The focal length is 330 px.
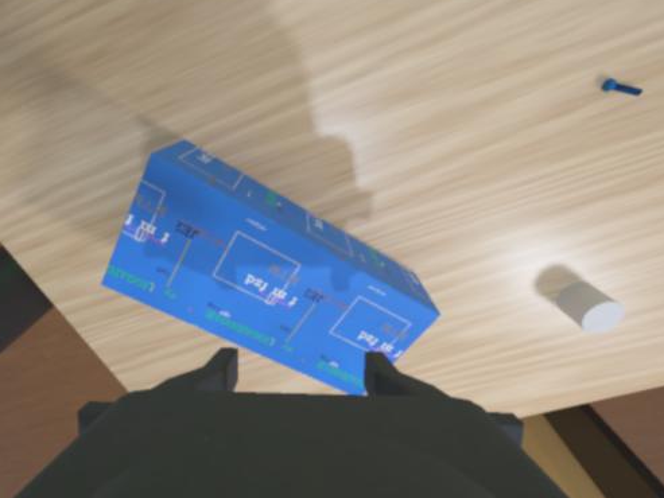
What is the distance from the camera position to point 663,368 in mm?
327

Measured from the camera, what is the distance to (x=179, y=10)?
0.580 ft

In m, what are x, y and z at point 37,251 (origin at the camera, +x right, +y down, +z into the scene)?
(-0.219, 0.002, 0.224)

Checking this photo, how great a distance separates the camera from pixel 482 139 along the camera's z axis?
223mm

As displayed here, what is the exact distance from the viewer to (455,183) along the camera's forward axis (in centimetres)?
23.4

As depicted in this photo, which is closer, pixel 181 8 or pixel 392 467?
pixel 392 467

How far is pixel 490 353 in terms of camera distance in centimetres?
30.3

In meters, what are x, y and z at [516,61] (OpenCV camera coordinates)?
(0.104, -0.107, 0.206)

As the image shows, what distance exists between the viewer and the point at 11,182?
203 mm

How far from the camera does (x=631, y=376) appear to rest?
1.080 ft

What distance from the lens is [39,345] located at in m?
1.124

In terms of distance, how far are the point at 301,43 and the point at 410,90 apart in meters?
0.069

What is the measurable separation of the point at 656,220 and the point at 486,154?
14.0cm

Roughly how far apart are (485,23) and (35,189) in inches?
11.65

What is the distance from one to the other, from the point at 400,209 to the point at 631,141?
0.485 feet
